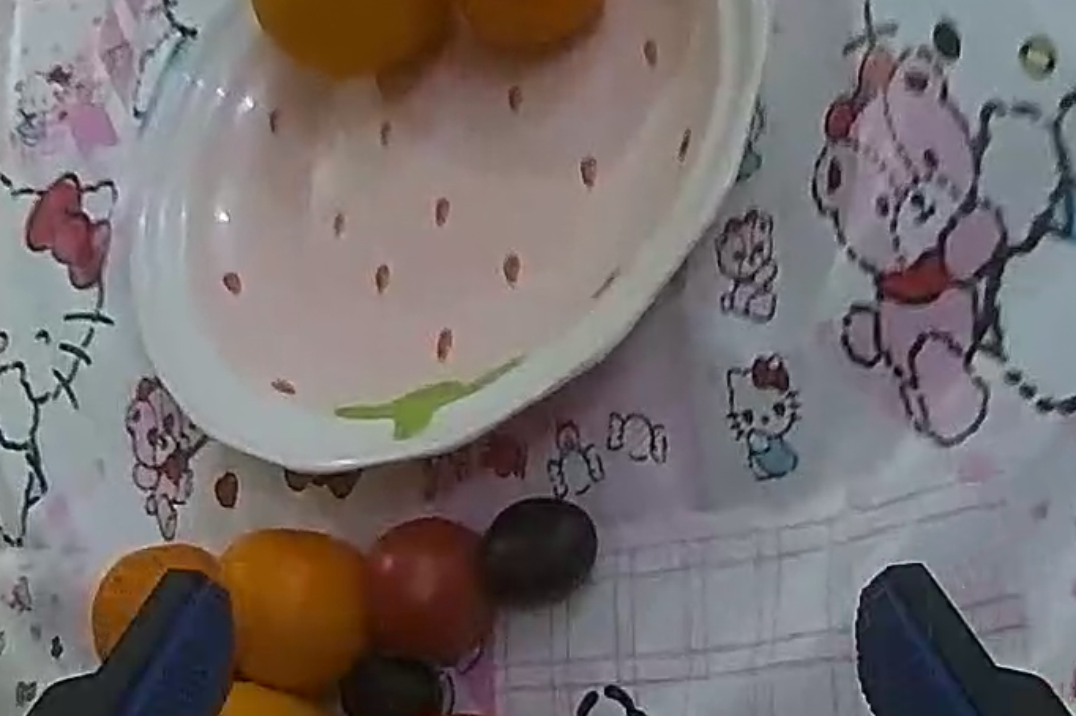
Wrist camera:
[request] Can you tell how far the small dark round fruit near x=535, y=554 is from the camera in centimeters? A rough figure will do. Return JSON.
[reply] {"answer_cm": 20}
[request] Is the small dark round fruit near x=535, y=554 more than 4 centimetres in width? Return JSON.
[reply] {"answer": false}
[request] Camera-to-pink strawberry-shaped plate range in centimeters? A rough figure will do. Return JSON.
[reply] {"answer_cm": 27}
